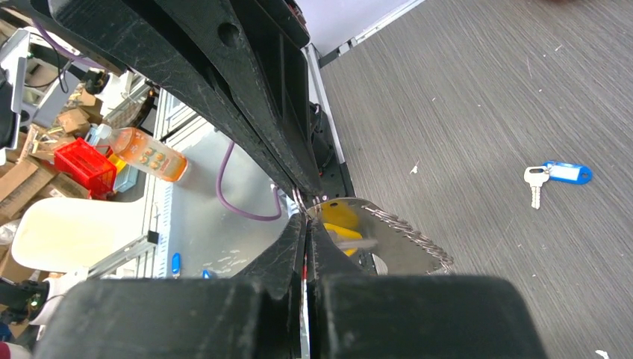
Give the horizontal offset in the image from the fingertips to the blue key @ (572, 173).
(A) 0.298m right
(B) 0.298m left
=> (A)
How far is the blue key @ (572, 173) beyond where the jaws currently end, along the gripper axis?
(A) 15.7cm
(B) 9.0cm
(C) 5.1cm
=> (A)
